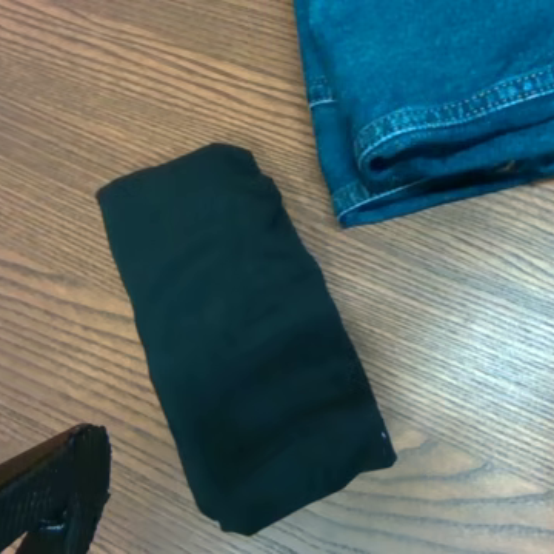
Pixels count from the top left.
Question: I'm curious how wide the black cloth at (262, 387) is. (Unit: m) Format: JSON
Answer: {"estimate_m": 0.099}

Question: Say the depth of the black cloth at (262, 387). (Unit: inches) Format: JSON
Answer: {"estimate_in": 9.4}

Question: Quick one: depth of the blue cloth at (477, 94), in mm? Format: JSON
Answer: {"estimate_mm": 216}

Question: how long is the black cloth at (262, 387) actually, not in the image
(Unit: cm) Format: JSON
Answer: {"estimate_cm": 18.6}

